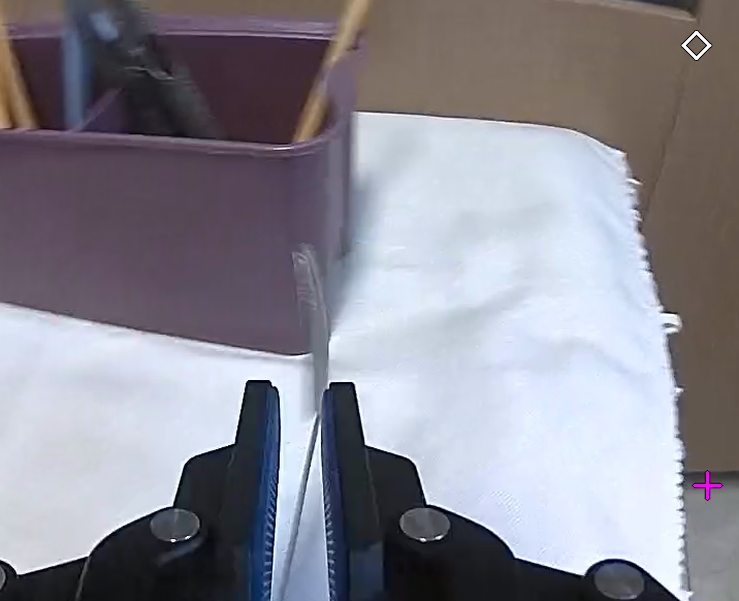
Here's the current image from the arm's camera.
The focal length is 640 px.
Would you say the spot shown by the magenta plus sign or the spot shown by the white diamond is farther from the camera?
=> spot shown by the magenta plus sign
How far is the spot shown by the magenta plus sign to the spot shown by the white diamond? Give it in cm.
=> 66.8
